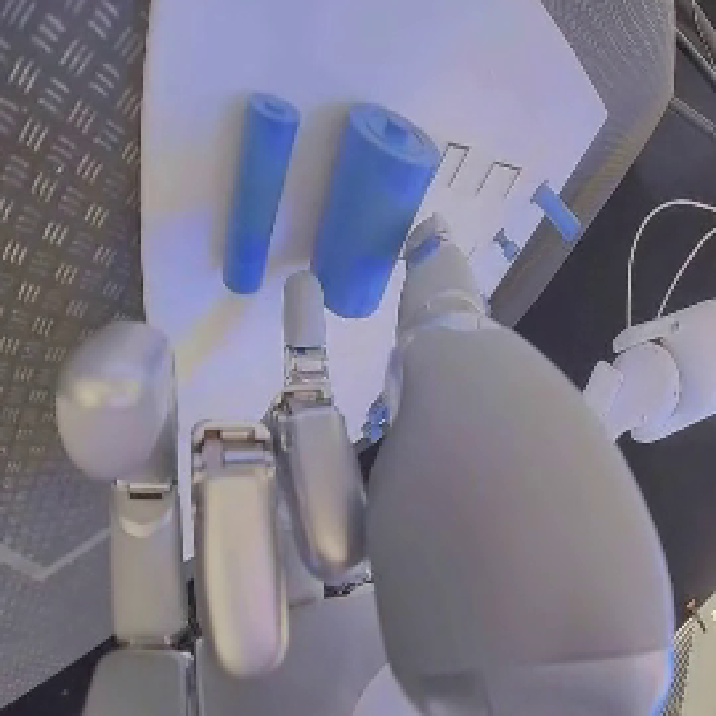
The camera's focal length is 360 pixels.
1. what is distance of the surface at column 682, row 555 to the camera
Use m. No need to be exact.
0.75 metres, roughly.
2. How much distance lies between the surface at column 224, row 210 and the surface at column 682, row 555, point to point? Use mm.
It comes to 1329 millimetres.
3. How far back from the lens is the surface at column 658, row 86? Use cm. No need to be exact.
32 centimetres from the camera.
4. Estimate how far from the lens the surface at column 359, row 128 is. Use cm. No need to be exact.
10 centimetres.
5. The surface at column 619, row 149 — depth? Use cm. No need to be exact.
38 centimetres.
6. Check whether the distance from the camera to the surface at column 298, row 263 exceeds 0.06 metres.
yes
